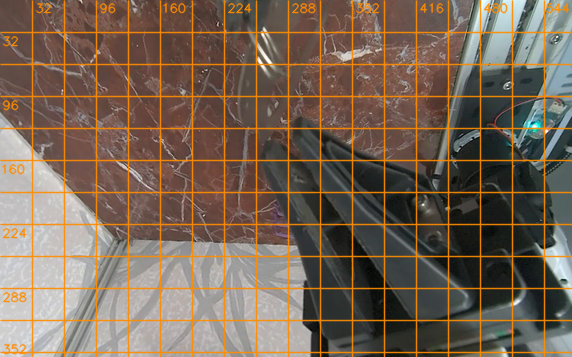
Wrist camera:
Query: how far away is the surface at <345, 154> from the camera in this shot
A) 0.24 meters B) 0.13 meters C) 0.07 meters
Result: B
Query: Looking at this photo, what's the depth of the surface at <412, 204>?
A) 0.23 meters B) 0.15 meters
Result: B
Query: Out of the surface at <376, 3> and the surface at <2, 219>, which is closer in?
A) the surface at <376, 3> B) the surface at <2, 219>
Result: A
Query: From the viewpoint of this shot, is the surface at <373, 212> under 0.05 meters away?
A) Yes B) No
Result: B
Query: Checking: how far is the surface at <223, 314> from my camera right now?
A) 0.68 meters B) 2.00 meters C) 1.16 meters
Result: A
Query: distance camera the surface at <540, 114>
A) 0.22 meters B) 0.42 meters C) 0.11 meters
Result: B
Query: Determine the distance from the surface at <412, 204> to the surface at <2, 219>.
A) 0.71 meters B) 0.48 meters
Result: A
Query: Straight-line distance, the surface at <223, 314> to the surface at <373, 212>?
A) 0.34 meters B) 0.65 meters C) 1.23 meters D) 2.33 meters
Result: B
